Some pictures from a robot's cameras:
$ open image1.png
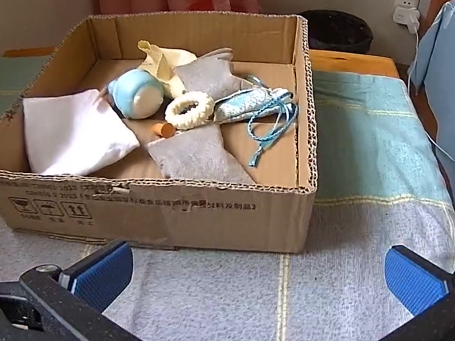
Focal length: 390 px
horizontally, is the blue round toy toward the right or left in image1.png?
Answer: left
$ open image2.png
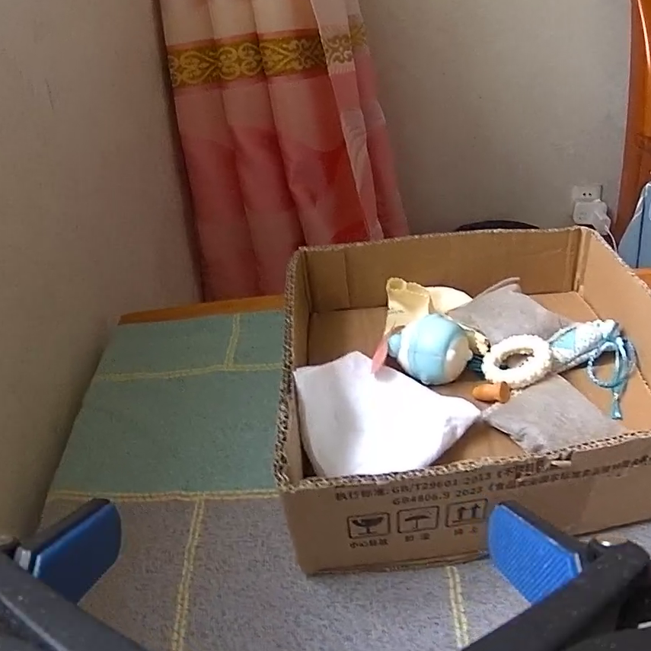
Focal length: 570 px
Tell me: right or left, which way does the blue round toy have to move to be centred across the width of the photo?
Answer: left
